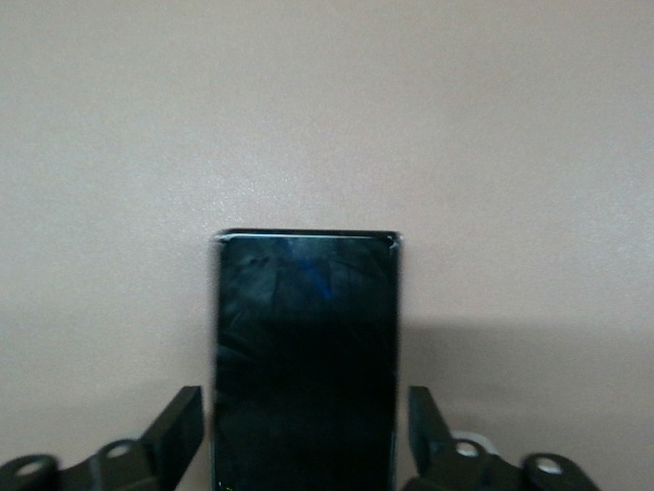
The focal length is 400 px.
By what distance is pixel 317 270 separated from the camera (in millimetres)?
136

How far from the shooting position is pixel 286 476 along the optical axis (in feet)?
0.442

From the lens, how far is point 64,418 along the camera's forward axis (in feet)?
0.553

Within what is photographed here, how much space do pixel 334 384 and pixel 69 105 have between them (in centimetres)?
16.6

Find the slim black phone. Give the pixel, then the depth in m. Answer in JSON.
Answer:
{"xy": [304, 358], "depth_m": 0.136}

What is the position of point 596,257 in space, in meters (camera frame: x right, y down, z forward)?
(0.116, 0.003, 0.172)

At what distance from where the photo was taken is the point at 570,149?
173mm

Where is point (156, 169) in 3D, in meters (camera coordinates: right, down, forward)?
(-0.076, -0.035, 0.174)

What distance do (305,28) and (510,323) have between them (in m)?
0.158

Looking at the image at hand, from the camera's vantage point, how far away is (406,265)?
6.71 inches

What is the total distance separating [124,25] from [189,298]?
4.97 inches

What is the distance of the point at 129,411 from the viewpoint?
169 millimetres

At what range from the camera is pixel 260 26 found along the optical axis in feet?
0.577

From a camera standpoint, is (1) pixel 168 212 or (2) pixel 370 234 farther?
(1) pixel 168 212

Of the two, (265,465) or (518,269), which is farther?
(518,269)

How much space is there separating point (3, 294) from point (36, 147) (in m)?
0.066

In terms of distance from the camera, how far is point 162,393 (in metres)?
0.169
